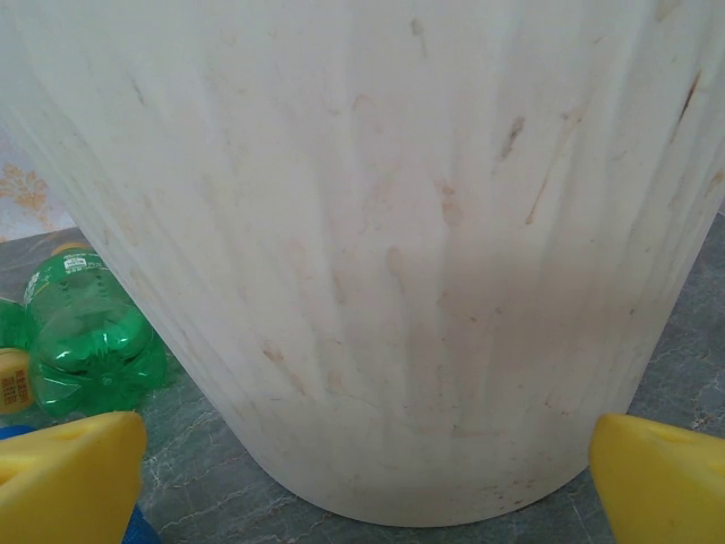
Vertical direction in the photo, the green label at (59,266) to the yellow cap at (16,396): down.
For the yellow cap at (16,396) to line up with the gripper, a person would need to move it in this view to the right.
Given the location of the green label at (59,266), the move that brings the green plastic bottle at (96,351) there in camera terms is 0.05 m left, 0.04 m up and 0.05 m forward.
